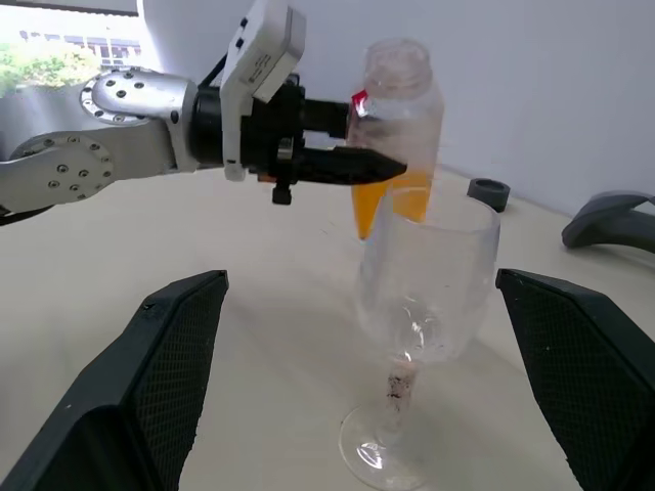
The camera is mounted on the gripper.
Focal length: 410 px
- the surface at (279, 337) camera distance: 14.0 inches
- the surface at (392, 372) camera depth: 9.0 inches
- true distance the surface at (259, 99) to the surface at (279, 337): 7.9 inches
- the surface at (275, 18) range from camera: 8.3 inches
